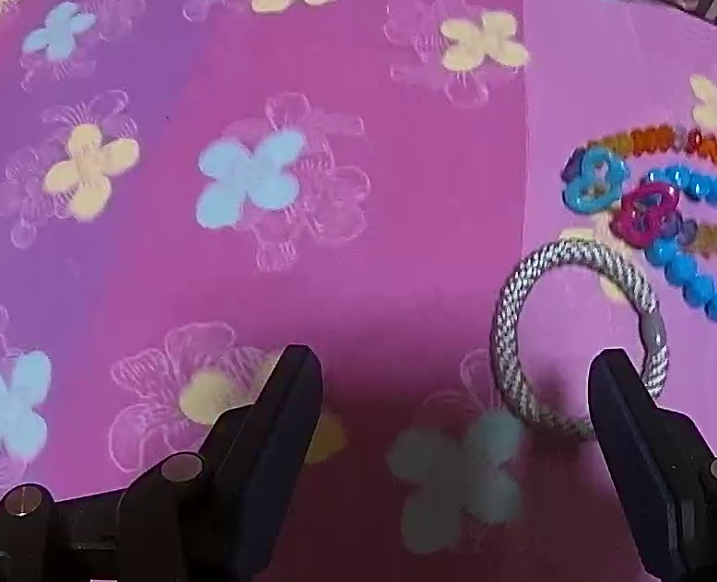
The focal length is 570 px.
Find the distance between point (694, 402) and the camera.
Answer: It's roughly 0.147 metres from the lens.
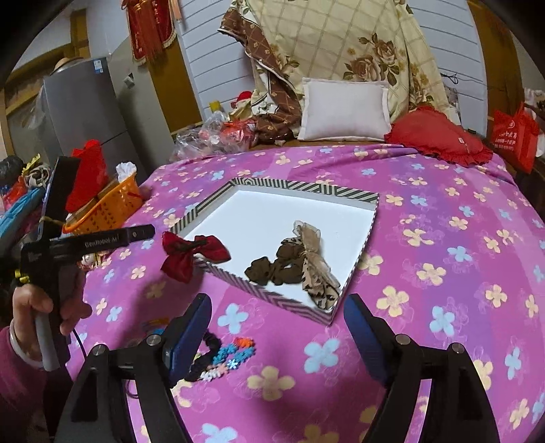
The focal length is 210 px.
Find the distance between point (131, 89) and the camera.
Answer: It's roughly 1.093 metres from the lens.
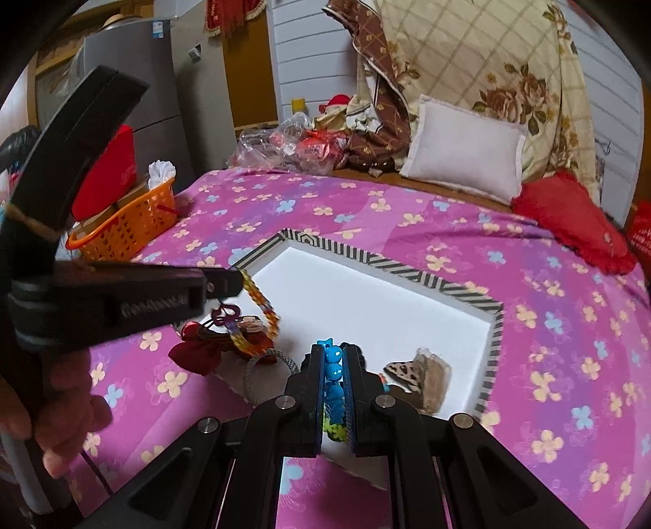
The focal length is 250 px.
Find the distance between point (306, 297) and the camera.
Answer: It's roughly 0.320 metres from the lens.
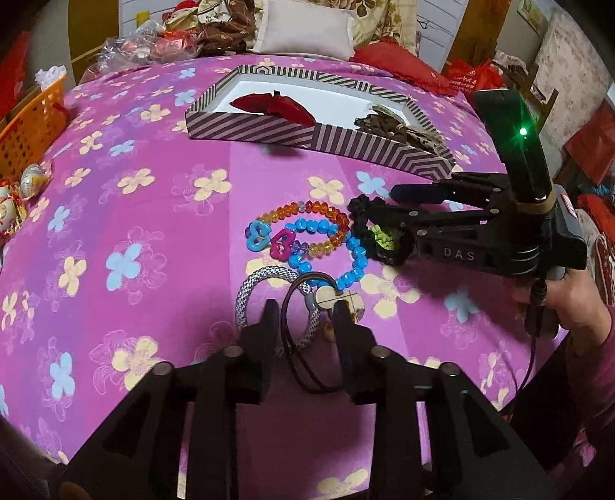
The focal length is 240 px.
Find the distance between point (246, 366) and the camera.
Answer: It's roughly 0.072 metres from the lens.
